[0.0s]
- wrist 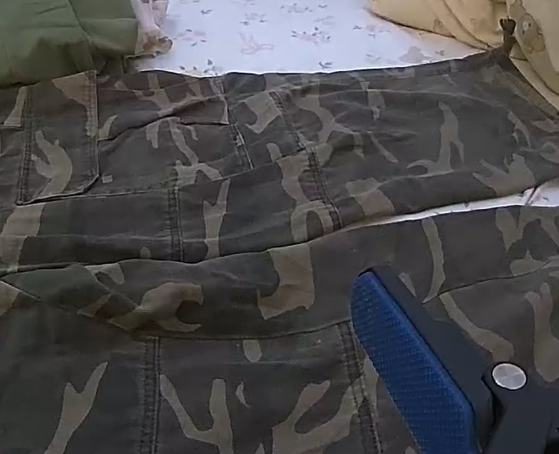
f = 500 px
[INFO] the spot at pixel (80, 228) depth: 37.4 cm
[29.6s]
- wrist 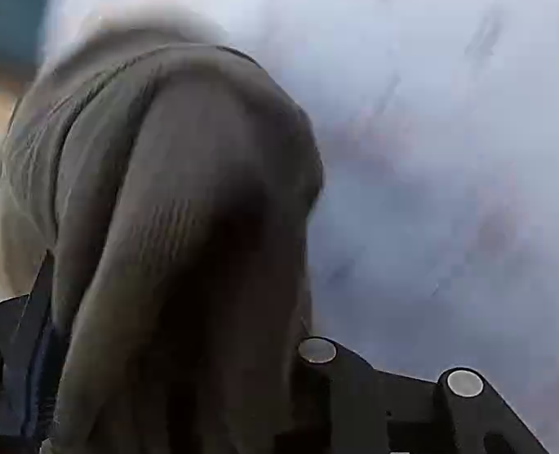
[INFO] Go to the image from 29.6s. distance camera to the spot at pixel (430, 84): 22.3 cm
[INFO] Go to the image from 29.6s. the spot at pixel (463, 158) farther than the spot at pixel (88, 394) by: 13.1 cm
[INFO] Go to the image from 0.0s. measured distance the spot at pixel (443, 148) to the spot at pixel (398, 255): 17.1 cm
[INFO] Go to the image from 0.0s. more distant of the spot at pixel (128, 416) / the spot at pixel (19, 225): The spot at pixel (19, 225)
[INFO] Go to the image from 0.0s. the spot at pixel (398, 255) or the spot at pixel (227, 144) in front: The spot at pixel (398, 255)
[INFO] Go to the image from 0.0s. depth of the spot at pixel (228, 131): 49.1 cm
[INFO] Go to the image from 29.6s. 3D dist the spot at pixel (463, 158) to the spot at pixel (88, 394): 17.9 cm
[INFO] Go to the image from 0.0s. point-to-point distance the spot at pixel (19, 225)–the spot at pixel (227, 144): 21.1 cm
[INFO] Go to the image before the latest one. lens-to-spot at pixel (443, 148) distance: 50.4 cm
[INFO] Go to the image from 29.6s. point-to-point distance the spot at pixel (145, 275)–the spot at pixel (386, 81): 19.7 cm
